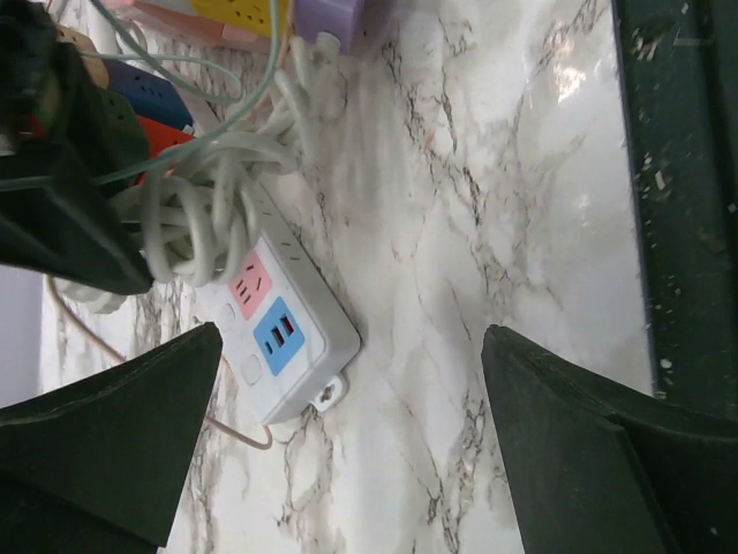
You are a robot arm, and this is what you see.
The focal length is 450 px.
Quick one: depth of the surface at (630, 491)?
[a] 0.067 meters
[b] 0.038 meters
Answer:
[a]
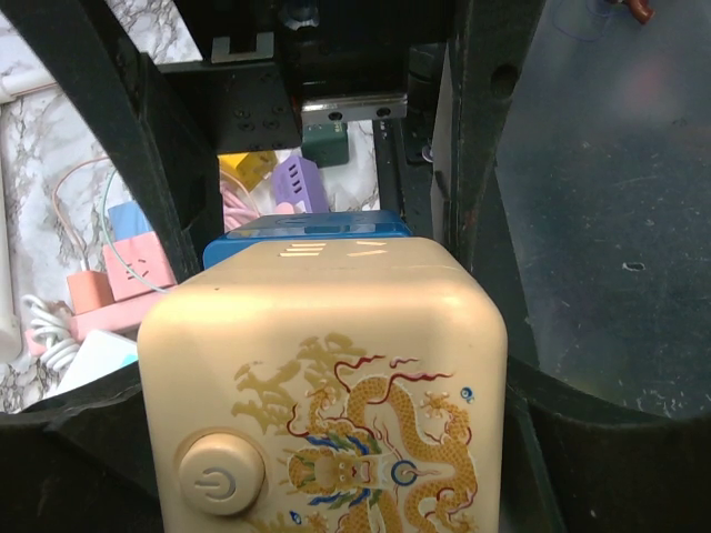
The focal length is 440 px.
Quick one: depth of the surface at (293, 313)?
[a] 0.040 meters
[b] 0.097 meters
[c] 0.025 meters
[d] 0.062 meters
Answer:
[d]
